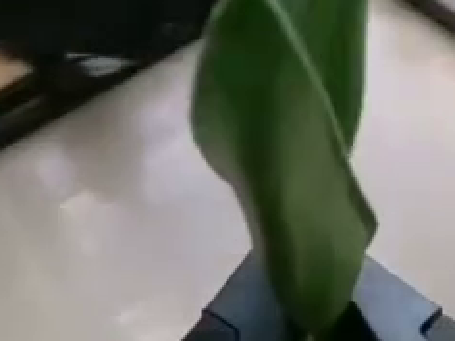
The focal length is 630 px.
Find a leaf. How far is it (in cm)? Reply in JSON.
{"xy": [268, 137], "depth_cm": 7.5}
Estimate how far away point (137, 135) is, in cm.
64.8
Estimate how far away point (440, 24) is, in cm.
68.1
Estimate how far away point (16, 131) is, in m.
0.67
